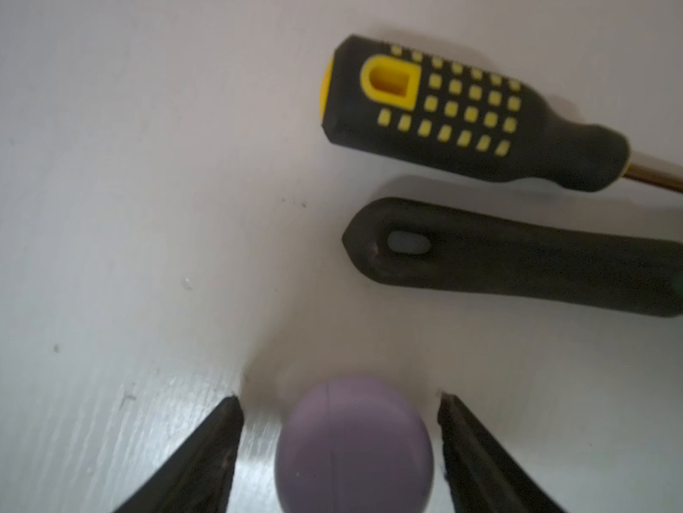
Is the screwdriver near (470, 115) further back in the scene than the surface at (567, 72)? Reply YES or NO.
NO.
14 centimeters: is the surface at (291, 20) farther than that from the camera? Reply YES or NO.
NO.
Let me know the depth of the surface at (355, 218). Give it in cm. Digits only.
8.8
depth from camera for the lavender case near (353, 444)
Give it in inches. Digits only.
3.3
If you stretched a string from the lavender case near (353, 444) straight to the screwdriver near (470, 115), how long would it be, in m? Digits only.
0.091
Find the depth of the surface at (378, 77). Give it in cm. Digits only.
7.2
